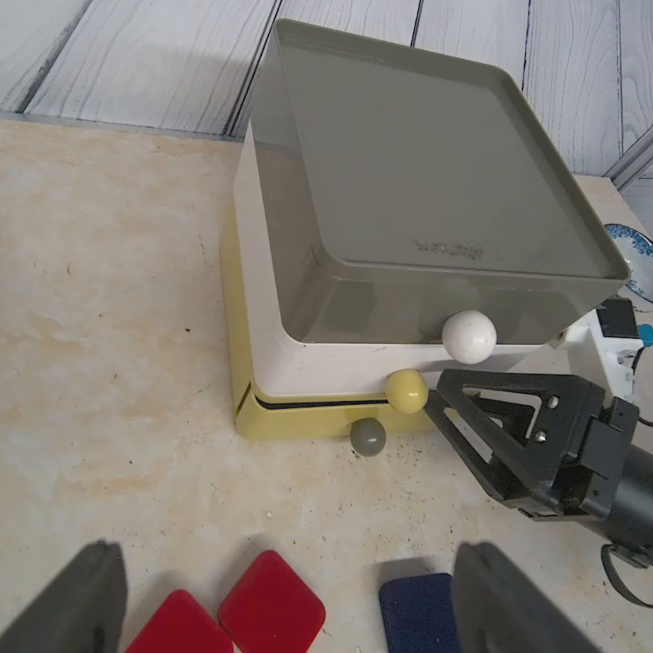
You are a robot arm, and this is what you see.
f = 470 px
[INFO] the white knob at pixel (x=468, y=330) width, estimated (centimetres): 2.8
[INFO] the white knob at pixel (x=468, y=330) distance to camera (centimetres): 26.0
